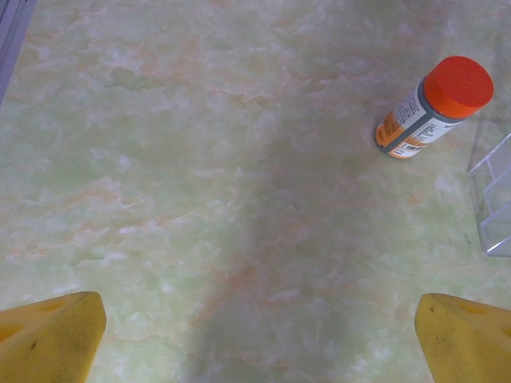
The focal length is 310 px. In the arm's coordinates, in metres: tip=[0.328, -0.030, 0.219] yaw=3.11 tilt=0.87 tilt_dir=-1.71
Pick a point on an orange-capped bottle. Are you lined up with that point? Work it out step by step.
Orange-capped bottle: at (457, 88)
Where the gripper would land if it went straight down: (230, 299)
Error right in the picture: about 0.175 m
Error up in the picture: about 0.167 m
Picture right, in the arm's axes = (cos(yaw), sin(yaw)) = (cos(3.11), sin(3.11)) = (-1.000, 0.032)
Picture up, in the arm's axes = (-sin(yaw), cos(yaw)) = (-0.032, -1.000)
Move = error right * picture right + error up * picture up = 0.175 * (-1.000, 0.032) + 0.167 * (-0.032, -1.000) = (-0.180, -0.161) m
Target = tip + move = (0.328, -0.030) + (-0.180, -0.161) = (0.148, -0.191) m
Length of the move = sqrt((-0.180)^2 + (-0.161)^2) = 0.241 m
Lined up (within 0.02 m)? 0.241 >= 0.02, so no
